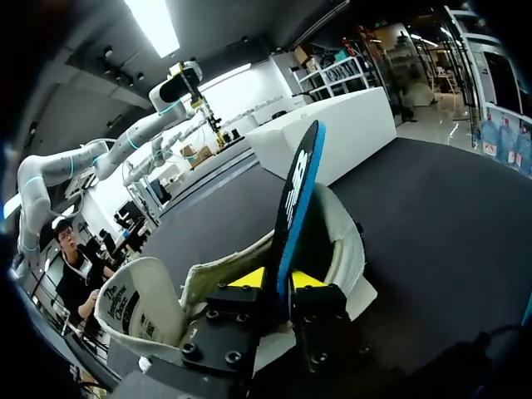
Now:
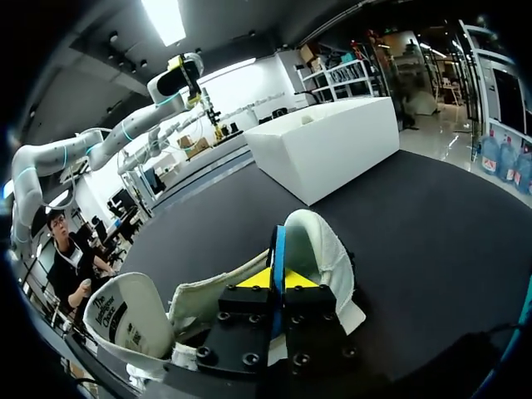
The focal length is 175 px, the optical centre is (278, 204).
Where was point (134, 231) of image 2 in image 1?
[142, 242]
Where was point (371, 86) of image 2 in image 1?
[367, 82]
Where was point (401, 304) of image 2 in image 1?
[412, 278]
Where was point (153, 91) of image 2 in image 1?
[155, 100]
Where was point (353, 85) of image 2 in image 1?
[349, 82]
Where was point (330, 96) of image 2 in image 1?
[327, 95]
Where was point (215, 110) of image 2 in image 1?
[216, 117]
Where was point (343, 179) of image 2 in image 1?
[345, 169]
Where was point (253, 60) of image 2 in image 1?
[249, 65]
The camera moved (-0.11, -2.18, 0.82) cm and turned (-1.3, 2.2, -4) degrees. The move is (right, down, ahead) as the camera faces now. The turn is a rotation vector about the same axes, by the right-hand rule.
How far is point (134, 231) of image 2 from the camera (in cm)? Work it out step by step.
Same point in image 1: (142, 242)
Lens distortion: too large to triangulate
Depth ≈ 323.2 cm
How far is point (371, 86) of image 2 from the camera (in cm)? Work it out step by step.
Same point in image 1: (367, 82)
Lens distortion: too large to triangulate
Depth ≈ 215.2 cm
